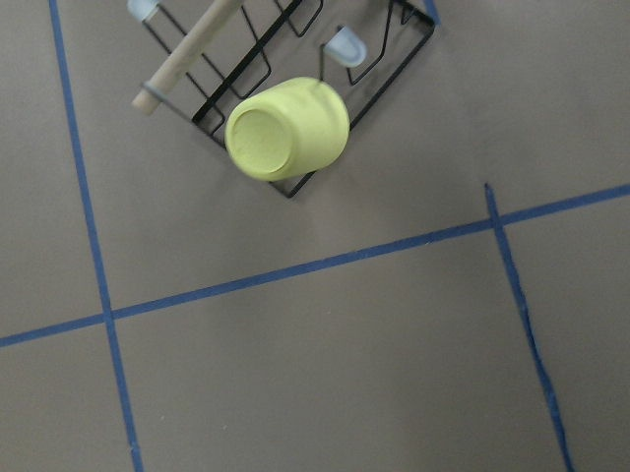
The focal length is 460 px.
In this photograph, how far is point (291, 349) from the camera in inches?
17.57

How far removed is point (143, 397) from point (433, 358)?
292 mm

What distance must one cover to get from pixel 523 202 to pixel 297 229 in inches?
8.43

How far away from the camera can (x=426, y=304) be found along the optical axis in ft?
1.411

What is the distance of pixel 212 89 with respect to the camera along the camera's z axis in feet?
1.590

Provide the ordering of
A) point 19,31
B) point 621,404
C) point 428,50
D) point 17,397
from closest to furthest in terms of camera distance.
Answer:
point 621,404, point 428,50, point 17,397, point 19,31

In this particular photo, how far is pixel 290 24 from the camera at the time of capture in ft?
1.550

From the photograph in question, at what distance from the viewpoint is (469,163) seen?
0.436 metres

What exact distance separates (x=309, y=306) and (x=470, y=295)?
0.151m

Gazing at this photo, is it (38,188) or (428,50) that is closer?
(428,50)

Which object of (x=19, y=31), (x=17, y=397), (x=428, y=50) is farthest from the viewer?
(x=19, y=31)

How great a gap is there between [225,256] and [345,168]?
0.149m

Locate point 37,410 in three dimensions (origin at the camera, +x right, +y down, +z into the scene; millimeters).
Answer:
(-294, 182, 483)

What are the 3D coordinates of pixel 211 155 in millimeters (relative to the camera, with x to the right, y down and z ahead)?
(-109, -86, 477)

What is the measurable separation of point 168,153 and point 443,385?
36.0 cm

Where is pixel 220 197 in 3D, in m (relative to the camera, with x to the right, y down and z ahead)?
(-0.098, -0.043, 0.472)

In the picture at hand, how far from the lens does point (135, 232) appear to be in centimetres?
48.3

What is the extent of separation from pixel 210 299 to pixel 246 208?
3.90 inches

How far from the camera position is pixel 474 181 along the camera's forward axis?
0.433m

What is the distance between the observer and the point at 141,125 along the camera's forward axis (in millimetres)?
494

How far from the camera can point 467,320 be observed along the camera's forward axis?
1.388ft

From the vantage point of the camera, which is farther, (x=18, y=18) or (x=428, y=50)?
(x=18, y=18)

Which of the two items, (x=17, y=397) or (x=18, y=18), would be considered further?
(x=18, y=18)
